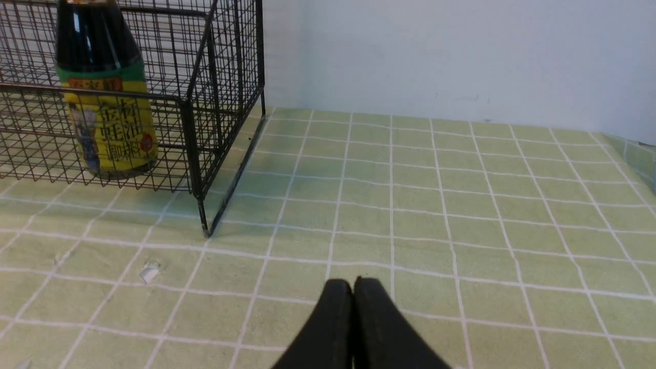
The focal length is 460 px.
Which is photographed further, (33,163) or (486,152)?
(486,152)

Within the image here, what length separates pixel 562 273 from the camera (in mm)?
369

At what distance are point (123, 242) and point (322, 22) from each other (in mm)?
315

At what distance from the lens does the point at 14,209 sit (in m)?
0.390

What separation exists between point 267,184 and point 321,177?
0.054 metres

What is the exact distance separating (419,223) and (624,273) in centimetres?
16.6

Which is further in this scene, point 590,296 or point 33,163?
point 33,163

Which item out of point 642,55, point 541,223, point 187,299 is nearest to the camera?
point 187,299

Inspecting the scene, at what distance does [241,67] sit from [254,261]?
0.671ft

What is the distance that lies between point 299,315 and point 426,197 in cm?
18.5

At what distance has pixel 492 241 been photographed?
39.6 centimetres

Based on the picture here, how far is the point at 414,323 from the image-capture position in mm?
318

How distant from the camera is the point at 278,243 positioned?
0.378 meters

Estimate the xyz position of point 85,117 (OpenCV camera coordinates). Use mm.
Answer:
(-187, -56, 346)

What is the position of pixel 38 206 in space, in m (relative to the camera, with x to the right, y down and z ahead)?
(-0.253, 0.012, 0.395)

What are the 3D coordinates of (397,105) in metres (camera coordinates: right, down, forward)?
(0.074, -0.109, 0.574)

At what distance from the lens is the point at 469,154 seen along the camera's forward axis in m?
0.514

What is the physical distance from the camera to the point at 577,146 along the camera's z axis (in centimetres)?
54.1

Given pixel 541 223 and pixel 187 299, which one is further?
pixel 541 223

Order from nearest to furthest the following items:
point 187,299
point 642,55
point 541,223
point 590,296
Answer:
point 187,299
point 590,296
point 541,223
point 642,55

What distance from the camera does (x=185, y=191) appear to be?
0.425 metres

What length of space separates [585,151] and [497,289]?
273mm

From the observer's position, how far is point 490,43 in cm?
52.0
